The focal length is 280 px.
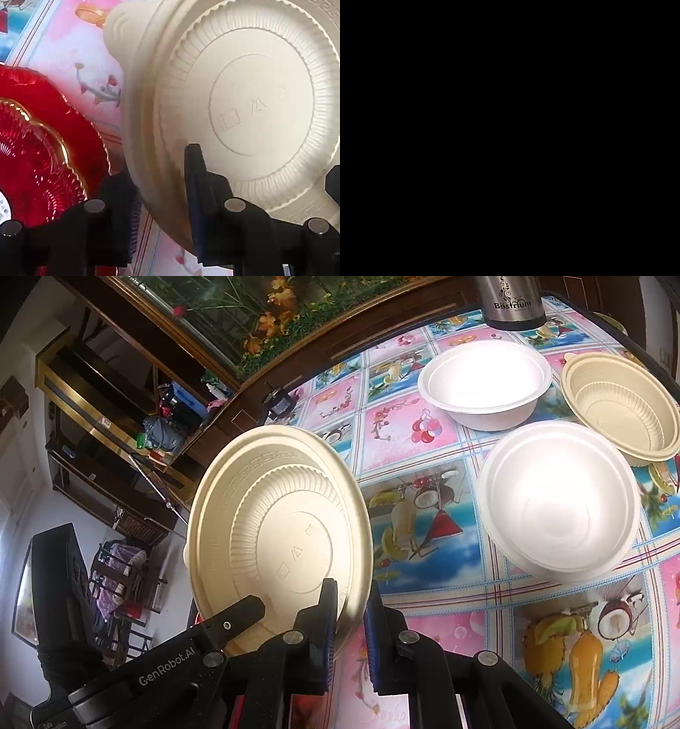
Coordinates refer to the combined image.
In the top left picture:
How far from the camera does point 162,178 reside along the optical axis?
103mm

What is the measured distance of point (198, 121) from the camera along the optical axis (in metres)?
0.14

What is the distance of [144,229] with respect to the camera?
20.4 centimetres

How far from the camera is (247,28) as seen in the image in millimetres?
128

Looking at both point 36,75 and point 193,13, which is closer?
point 193,13

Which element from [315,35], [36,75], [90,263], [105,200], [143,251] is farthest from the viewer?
[143,251]

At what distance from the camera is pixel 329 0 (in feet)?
0.37

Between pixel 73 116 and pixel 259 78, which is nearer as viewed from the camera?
pixel 259 78

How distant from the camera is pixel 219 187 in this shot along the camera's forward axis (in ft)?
0.31

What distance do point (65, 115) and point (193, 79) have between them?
3.46 inches

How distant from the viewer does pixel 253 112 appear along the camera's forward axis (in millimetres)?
144

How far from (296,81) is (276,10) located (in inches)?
1.67

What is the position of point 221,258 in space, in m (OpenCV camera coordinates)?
(0.015, 0.036, 0.076)

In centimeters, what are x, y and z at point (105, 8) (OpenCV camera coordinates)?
(-6.3, -12.3, 24.0)

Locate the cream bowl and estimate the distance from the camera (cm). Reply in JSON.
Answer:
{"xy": [266, 101], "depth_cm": 14.4}

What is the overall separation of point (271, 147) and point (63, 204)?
5.39 inches

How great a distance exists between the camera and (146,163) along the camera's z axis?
96 millimetres

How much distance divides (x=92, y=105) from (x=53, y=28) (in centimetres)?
8.4
